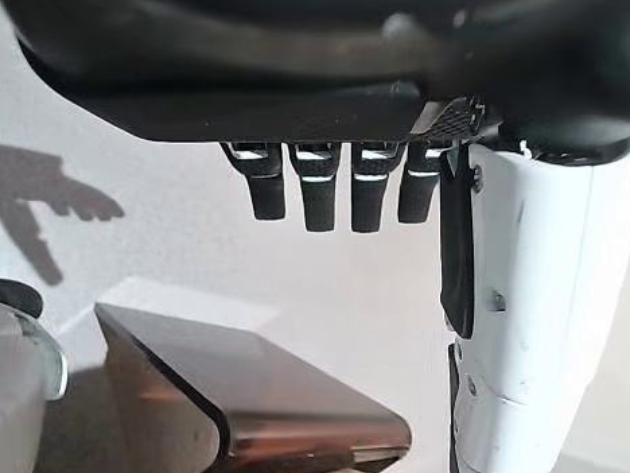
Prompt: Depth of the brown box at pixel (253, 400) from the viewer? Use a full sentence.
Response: The estimated depth of the brown box at pixel (253, 400) from the camera is 36.4 centimeters.

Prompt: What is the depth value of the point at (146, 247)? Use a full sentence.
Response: Seen from the camera, the point at (146, 247) lies at a depth of 59.5 centimeters.

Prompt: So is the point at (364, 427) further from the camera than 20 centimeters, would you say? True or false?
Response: True

